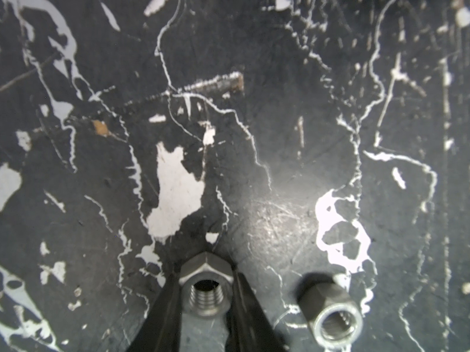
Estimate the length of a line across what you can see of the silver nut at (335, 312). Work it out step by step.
Actual size ~ 2.2 cm
Edge pixels: (308, 325), (356, 303)
Size in the image = sqrt((356 - 308)**2 + (325 - 303)**2) = 53 px
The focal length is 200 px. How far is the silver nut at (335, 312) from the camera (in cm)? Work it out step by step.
Distance from the camera = focal length * actual size / size in the image = 200 * 2.2 / 53 = 8.3 cm
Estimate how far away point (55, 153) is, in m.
0.076
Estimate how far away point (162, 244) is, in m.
0.085
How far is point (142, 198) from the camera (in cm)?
8.0
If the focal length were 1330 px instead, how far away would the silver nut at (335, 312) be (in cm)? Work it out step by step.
Distance from the camera = focal length * actual size / size in the image = 1330 * 2.2 / 53 = 55.2 cm
